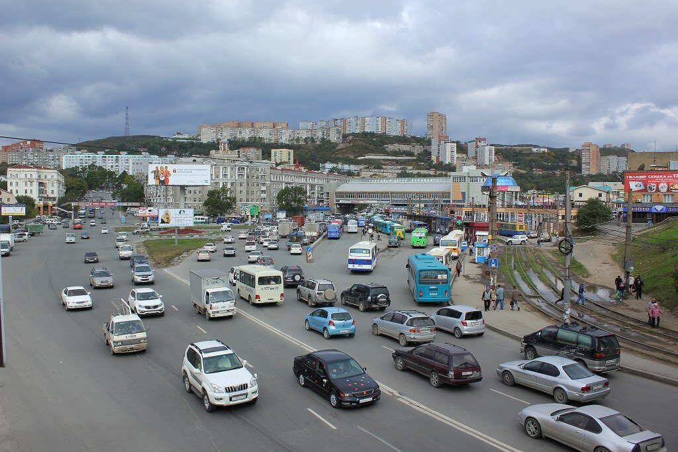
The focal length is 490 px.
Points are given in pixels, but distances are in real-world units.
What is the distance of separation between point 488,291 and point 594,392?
1411cm

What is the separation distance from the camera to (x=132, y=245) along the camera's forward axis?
215 ft

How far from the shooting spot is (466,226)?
260 feet

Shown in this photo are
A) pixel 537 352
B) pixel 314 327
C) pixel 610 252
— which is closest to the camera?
pixel 537 352

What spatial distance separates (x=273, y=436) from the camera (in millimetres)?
10891

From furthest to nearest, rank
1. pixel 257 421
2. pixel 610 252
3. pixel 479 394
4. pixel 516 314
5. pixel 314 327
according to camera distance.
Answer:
pixel 610 252 > pixel 516 314 > pixel 314 327 > pixel 479 394 > pixel 257 421

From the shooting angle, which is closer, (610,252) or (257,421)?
(257,421)

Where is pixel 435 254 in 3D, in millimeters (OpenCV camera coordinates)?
(8653, 2540, 44156)

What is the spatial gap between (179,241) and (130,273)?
3057 centimetres

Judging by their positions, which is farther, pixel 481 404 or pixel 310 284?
pixel 310 284

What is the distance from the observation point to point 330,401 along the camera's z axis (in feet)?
42.2

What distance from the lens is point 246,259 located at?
50.6 m

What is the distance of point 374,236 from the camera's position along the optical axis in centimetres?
7362

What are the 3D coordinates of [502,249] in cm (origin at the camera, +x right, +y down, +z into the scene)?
(2097, 306, 6359)

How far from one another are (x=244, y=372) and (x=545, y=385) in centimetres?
821

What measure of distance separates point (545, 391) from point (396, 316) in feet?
22.9

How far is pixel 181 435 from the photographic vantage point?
1095 cm

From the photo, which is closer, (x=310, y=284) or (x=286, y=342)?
(x=286, y=342)

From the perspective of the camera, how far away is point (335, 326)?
64.4ft

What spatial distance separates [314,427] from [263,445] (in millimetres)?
1370

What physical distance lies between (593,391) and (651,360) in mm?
6209

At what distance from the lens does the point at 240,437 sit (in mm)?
10867

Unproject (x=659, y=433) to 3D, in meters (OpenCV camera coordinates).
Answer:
(7.39, 4.78, 11.41)
